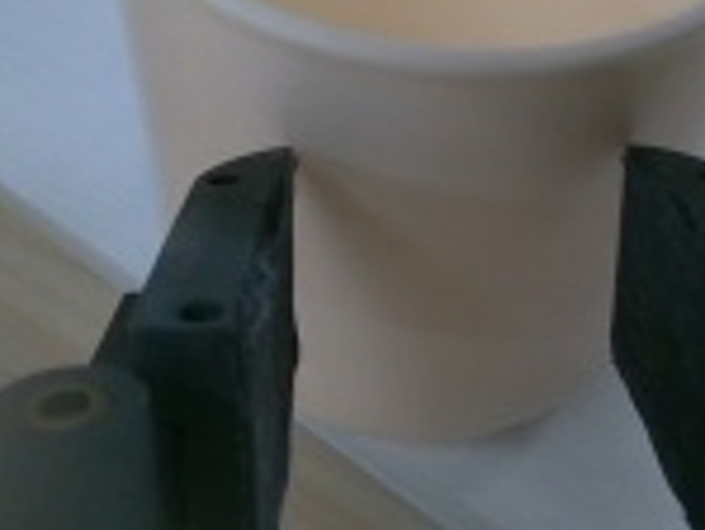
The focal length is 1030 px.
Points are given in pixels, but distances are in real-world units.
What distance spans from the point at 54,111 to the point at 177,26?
0.121m

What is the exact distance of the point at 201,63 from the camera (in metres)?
0.093

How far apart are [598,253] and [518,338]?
19mm

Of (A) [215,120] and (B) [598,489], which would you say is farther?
(B) [598,489]

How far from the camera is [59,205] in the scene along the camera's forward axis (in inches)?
7.54

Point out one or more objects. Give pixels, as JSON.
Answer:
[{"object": "cream cup", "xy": [456, 7]}]

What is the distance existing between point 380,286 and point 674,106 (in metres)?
0.038

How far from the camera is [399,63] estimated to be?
0.271 ft

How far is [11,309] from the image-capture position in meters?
0.198

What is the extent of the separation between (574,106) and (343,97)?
0.020 metres

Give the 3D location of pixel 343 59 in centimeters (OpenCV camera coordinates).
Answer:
(-0.1, -1.7, 8.3)

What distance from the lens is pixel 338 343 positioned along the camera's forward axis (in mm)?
137

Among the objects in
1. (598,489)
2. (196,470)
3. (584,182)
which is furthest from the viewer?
(598,489)

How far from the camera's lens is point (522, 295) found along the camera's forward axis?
0.120m

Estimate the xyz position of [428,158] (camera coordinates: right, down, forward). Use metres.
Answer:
(0.007, -0.010, 0.092)

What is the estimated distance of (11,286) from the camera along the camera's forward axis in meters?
0.201

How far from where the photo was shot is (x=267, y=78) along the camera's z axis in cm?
8.9
